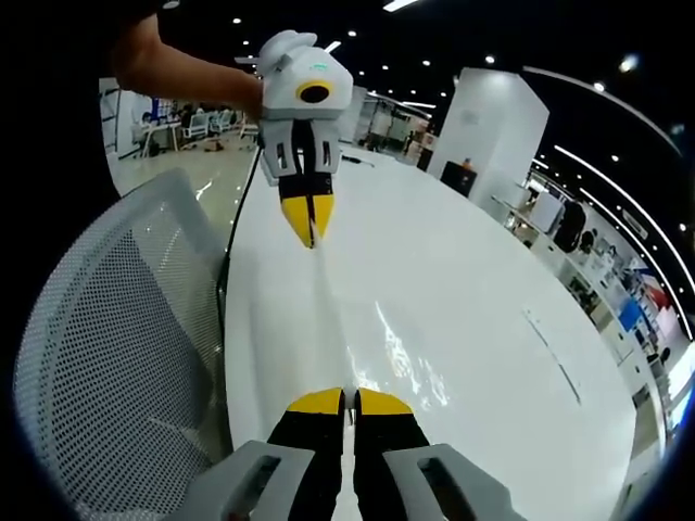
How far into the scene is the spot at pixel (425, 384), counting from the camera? Maybe 24 cm.
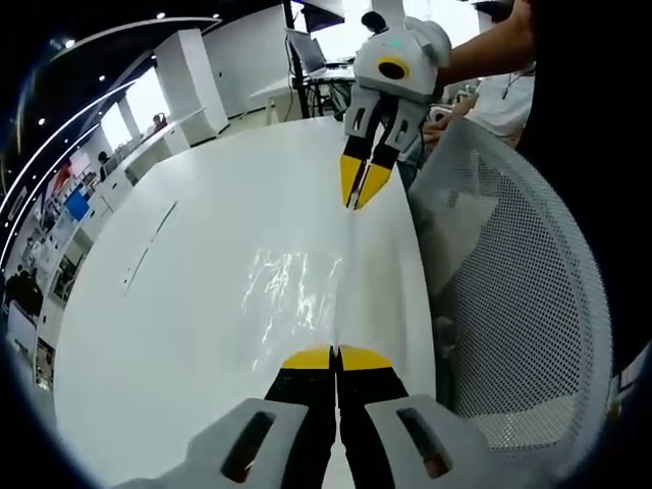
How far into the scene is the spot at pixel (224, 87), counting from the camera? Maybe 345 cm.
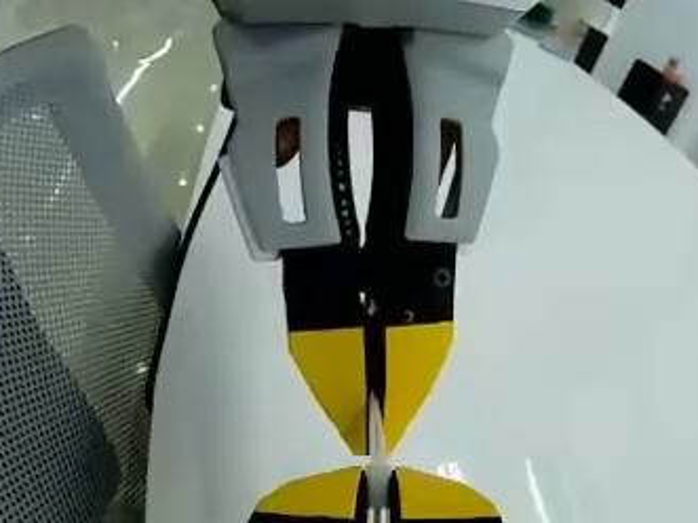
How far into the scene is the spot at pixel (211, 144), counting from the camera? Maybe 39 cm.
